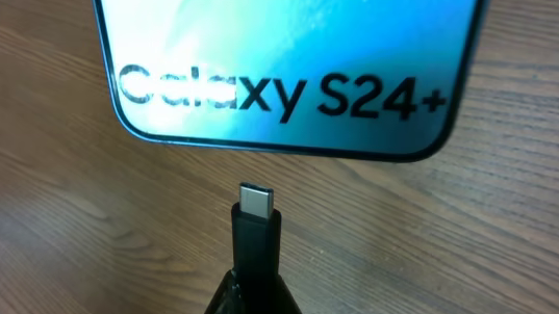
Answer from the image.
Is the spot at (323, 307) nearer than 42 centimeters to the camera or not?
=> yes
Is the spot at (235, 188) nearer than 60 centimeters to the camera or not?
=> yes
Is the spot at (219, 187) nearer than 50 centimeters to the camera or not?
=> yes
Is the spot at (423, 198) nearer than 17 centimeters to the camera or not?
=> no
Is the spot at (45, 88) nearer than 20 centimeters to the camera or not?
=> no
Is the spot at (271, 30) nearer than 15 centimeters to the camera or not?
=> yes
